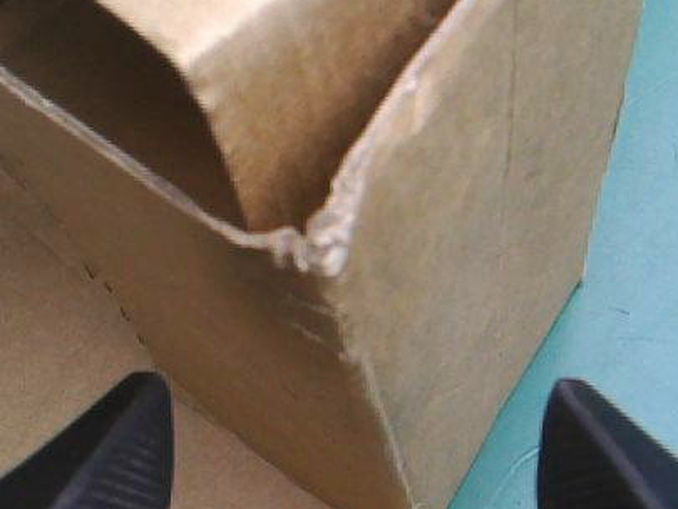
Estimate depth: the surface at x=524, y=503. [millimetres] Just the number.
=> 240
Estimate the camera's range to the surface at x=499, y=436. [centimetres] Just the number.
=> 25.0
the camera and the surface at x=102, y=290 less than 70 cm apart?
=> yes
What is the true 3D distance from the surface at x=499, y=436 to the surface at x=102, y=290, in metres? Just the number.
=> 0.144
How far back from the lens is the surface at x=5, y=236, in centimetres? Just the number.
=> 31.1
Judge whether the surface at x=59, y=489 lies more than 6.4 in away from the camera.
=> no
